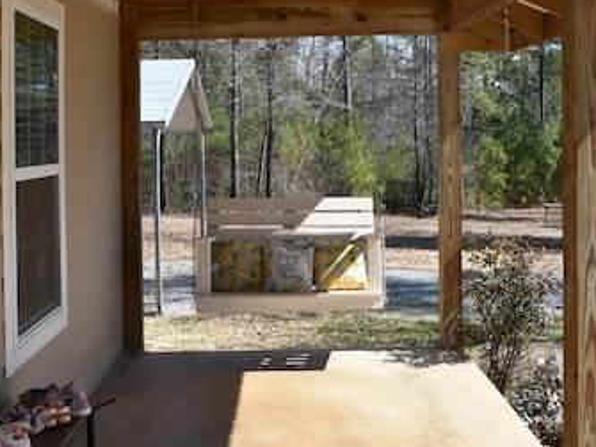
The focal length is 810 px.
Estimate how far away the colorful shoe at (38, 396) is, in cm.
301.4
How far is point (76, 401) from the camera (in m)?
3.076
